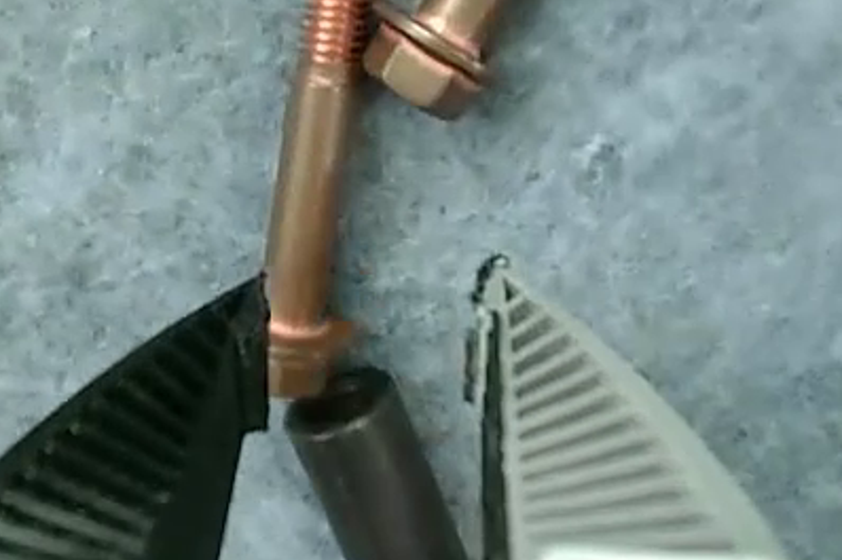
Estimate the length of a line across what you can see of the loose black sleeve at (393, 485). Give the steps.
Actual span ≈ 1.7 cm
Edges: (327, 516), (431, 469)
Apparent span = √((431 − 327)² + (516 − 469)²) = 114 px
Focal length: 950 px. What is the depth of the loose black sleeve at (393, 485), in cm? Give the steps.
Distance = focal length × actual span / apparent span = 950 × 1.7 / 114 = 14.2 cm
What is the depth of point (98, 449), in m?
0.097
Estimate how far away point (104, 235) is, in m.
0.148
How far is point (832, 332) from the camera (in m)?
0.142
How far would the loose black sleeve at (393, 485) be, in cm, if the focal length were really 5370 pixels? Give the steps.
Distance = focal length × actual span / apparent span = 5370 × 1.7 / 114 = 80.1 cm
